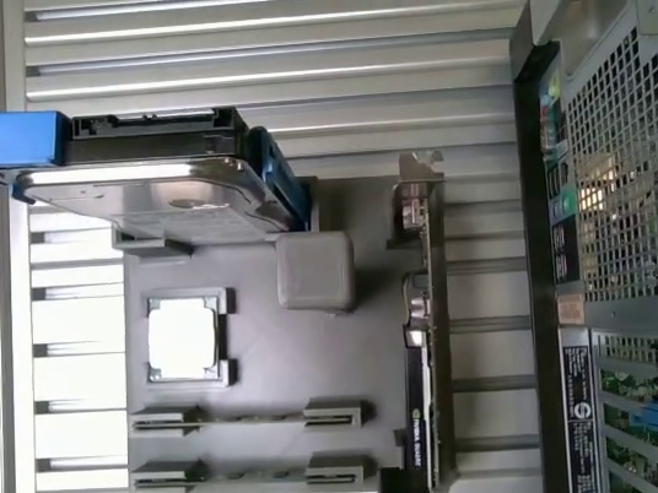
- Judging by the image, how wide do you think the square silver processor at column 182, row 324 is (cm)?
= 4.5
